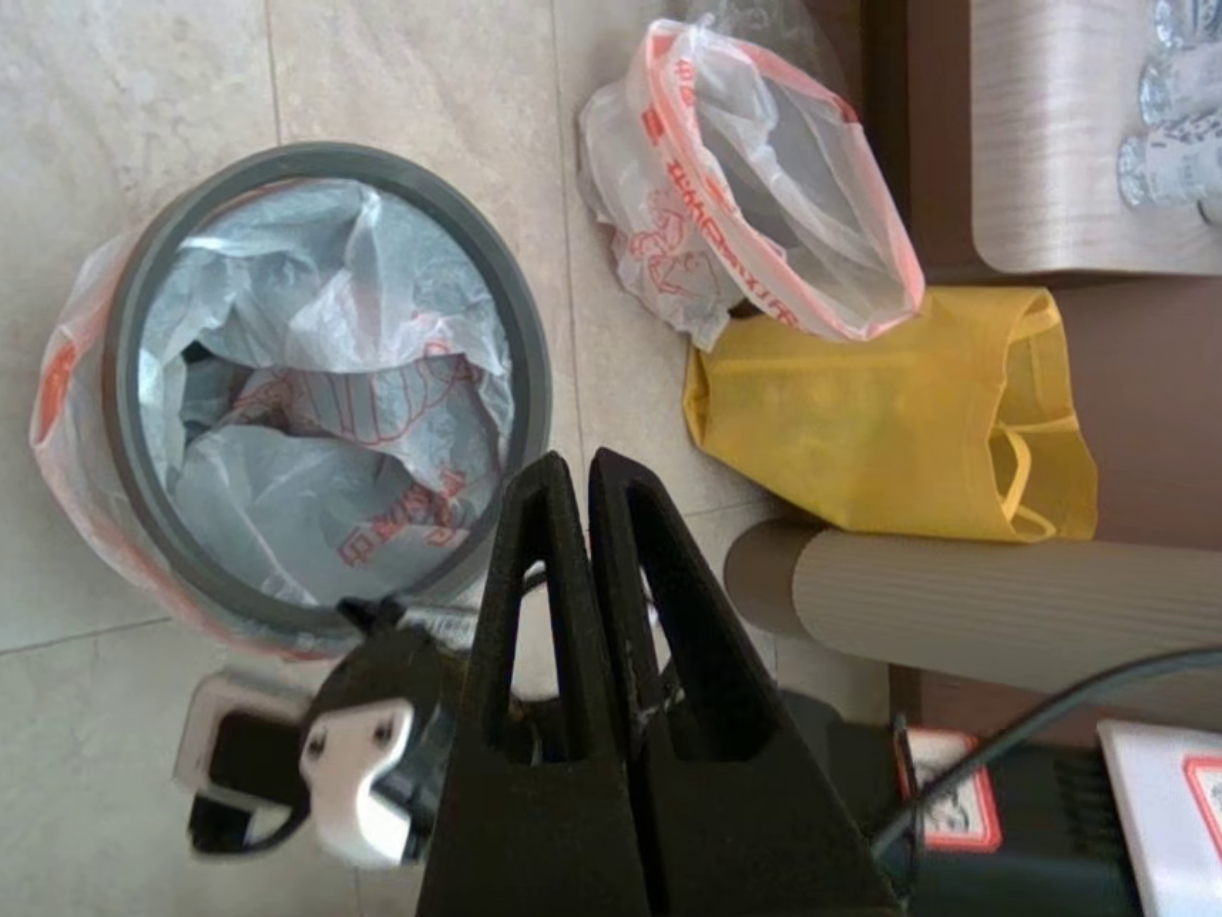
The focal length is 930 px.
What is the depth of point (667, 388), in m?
1.022
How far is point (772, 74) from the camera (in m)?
0.858
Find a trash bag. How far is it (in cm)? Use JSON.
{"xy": [728, 168], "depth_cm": 86.5}
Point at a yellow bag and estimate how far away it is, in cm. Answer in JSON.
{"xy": [906, 432], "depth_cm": 87.5}
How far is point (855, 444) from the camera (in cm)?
92.8
